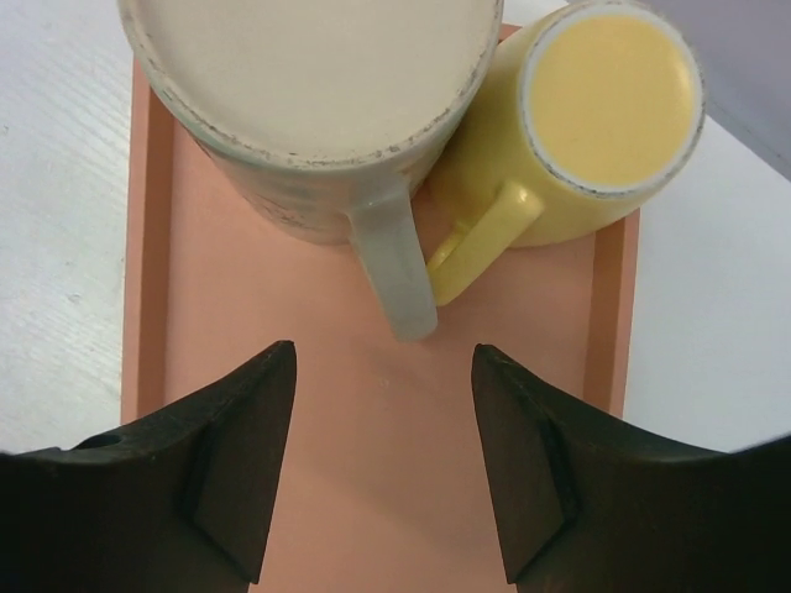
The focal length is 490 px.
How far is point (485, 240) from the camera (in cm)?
16.1
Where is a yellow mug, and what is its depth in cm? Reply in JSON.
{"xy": [583, 120], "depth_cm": 13.1}
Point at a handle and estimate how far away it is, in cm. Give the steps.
Position in the image: (386, 243)
Endpoints: (364, 267), (422, 254)
Apparent size = sqrt((422 - 364)^2 + (267 - 254)^2) = 59 px
Physical size ≈ 1.8 cm
Distance from the camera = focal length * physical size / apparent size = 490 * 1.8 / 59 = 14.9 cm
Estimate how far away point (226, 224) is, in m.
0.23
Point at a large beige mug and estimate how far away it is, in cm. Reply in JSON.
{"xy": [325, 104], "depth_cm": 9.0}
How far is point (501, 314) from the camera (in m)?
0.25
